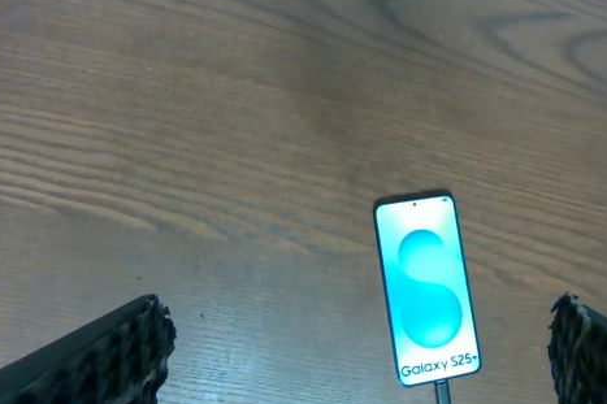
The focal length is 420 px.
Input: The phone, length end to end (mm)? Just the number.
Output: 160
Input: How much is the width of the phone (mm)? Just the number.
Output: 74
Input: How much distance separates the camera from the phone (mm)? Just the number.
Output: 359
